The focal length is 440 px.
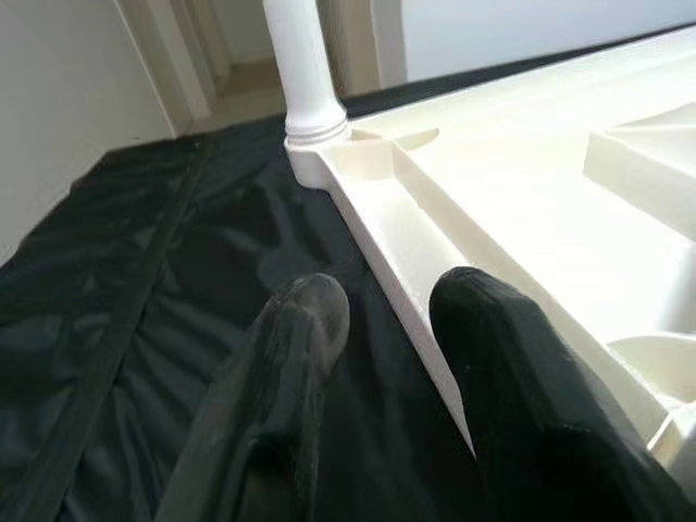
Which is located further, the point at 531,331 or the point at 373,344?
the point at 373,344

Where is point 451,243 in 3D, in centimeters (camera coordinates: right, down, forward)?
(5.2, -0.9, 23.2)

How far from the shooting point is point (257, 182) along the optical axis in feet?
1.21

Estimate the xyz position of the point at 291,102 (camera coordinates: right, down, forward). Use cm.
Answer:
(-4.0, -10.7, 30.1)

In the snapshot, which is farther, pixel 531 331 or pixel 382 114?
pixel 382 114

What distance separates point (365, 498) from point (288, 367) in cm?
11.7

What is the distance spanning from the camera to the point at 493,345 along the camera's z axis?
0.07 meters

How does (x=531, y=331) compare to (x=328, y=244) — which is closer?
(x=531, y=331)

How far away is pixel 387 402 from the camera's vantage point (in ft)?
0.60

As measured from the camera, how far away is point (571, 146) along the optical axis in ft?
0.86

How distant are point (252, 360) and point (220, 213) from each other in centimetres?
29.2

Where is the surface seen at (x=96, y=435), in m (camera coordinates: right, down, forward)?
(-0.115, 0.079, 0.200)

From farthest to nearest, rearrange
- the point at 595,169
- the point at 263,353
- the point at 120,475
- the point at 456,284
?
1. the point at 595,169
2. the point at 120,475
3. the point at 456,284
4. the point at 263,353

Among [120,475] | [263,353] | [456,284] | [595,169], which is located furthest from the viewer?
[595,169]

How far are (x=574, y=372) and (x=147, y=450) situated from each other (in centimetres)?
18.7

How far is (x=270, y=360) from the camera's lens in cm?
6.4

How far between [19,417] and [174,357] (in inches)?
3.10

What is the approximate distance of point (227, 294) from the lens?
0.846 ft

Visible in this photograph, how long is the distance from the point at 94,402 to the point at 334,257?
142 mm

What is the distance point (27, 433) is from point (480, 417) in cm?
22.7

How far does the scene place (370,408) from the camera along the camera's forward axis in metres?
0.18

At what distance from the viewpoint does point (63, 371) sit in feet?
0.78

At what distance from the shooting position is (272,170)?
1.240 feet
